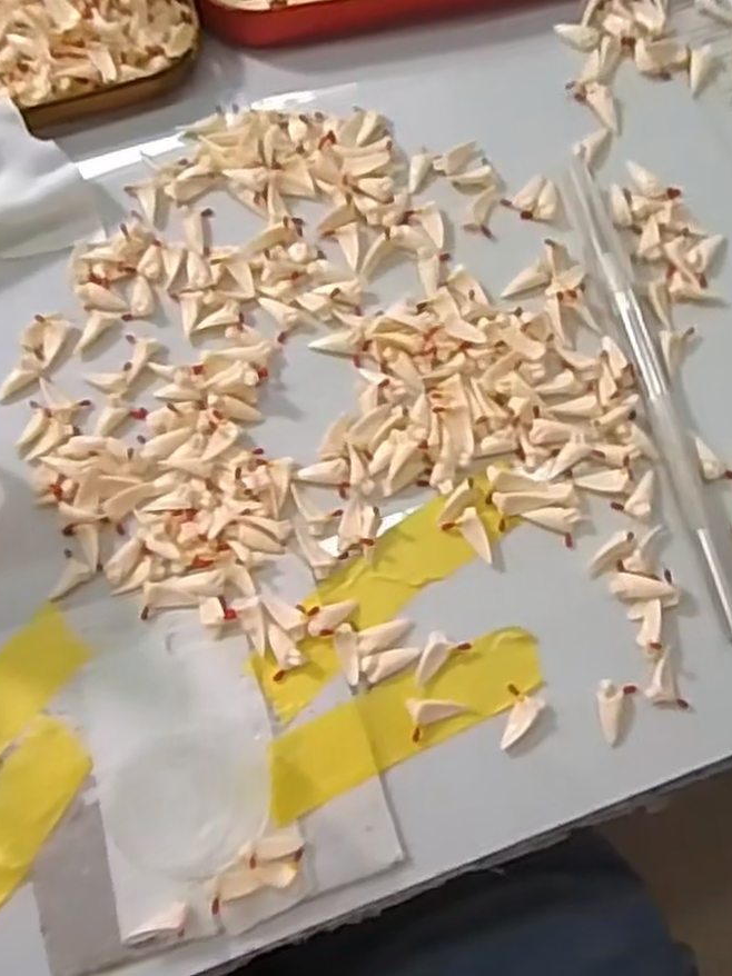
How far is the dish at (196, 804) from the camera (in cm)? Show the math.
Edges: (100, 802), (270, 802)
Real size ≈ 4.3 cm
Size in the image = 270 - 100 = 170 px
Focal length ≈ 850 px
Distance from the camera = focal length × real size / size in the image = 850 × 4.3 / 170 = 21.5 cm
